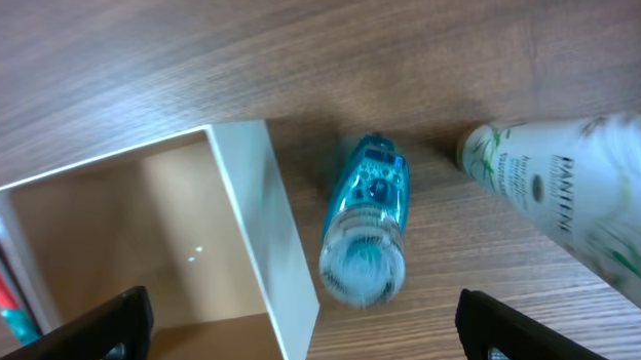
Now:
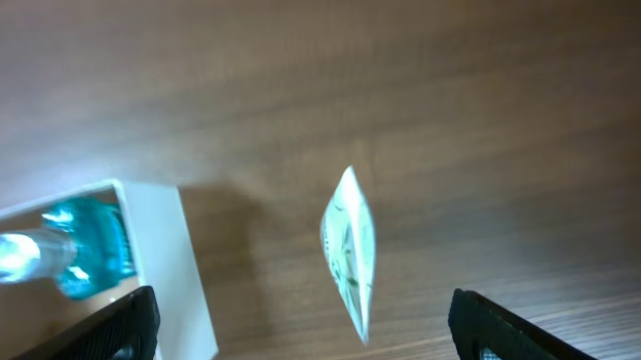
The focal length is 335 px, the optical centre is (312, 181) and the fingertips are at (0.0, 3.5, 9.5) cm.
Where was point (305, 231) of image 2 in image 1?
[431, 157]
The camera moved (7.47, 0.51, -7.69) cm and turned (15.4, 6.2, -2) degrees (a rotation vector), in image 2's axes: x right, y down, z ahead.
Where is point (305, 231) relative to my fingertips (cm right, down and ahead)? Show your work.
Match in image 1: (431, 157)
Lens distortion: small
Corrected for the turn = (431, 157) rotated by (-15.4, -6.2, 2) degrees = (392, 251)
Shift in x = 392 - 305 = 87 px
Pixels from centre = 392 - 312 = 80 px
Depth = (focal length · move right - pixels from centre · move ahead) / shift = (335 · 7.47 - 80 · (-7.69)) / 87 = (2502.45 - (-615.2)) / 87 = 3117.65 / 87 = 35.8 cm
Right of the camera = (x - centre x) · depth / focal length = (305 - 312) · 35.8 / 335 = -0.7 cm
Down from the camera = (y - centre y) · depth / focal length = (231 - 181) · 35.8 / 335 = 5.3 cm
From the fingertips = (right, down, depth) - fingertips = (-0.7, 5.3, 35.8) - (0.0, 3.5, 9.5) = (-0.7, 1.8, 26.3) cm
Would closing now pinch that exact spot? no
